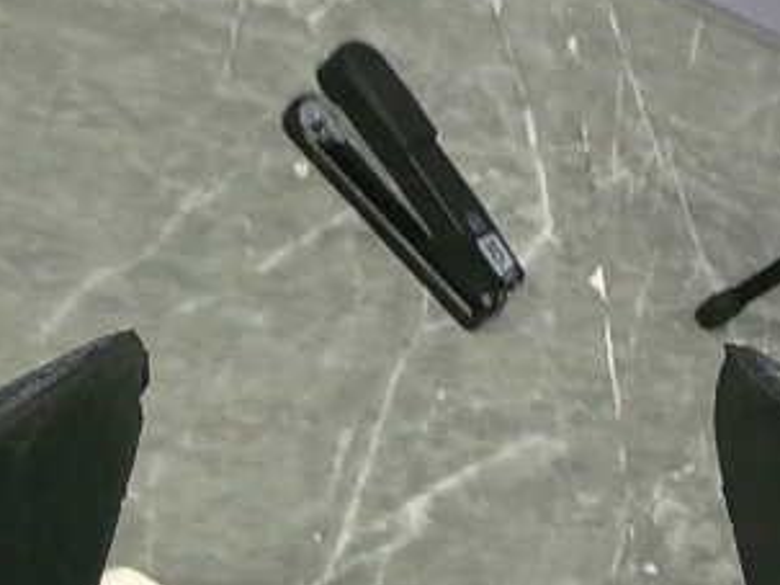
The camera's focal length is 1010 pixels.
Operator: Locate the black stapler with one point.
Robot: (408, 186)
